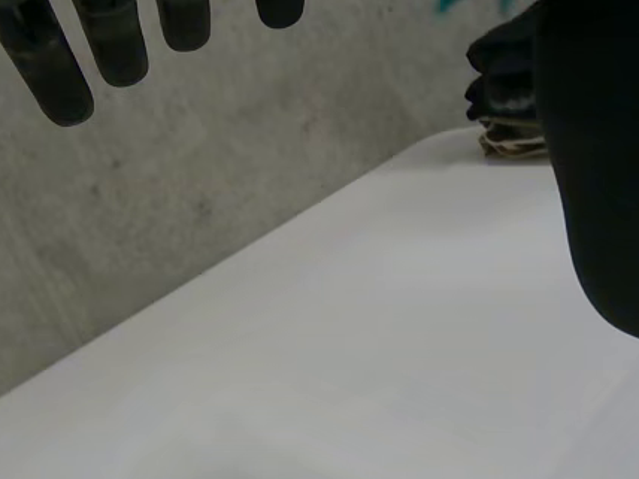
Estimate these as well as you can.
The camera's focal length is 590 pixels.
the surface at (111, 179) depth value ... 0.676 metres
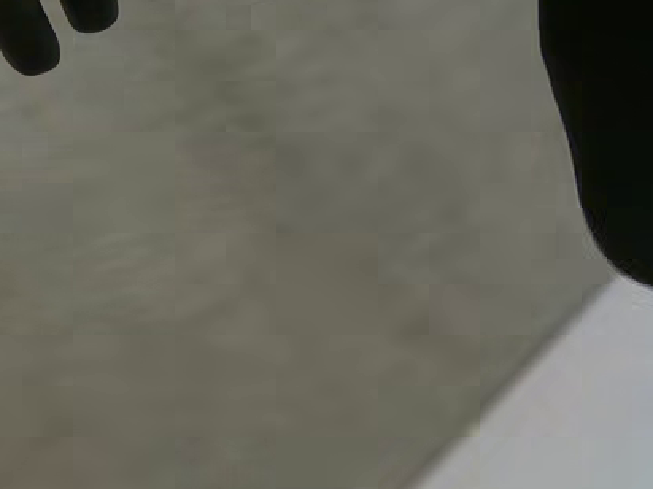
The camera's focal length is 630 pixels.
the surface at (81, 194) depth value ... 0.530 metres
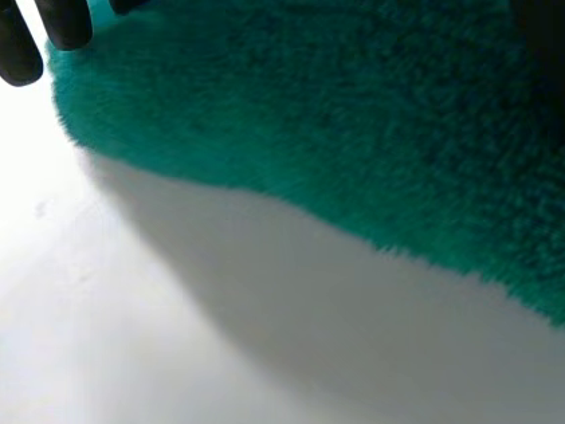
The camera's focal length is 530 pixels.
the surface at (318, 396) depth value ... 0.125 metres
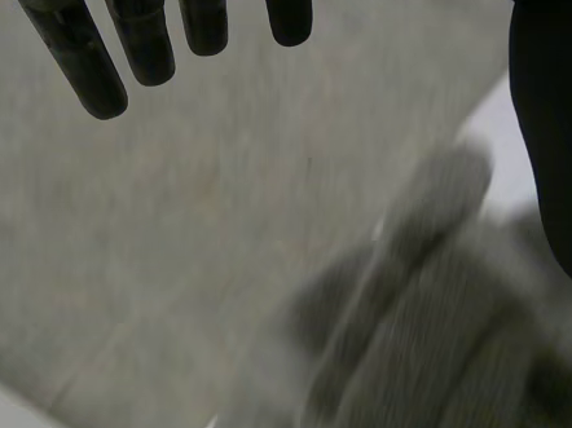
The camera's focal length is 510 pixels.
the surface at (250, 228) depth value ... 0.525 metres
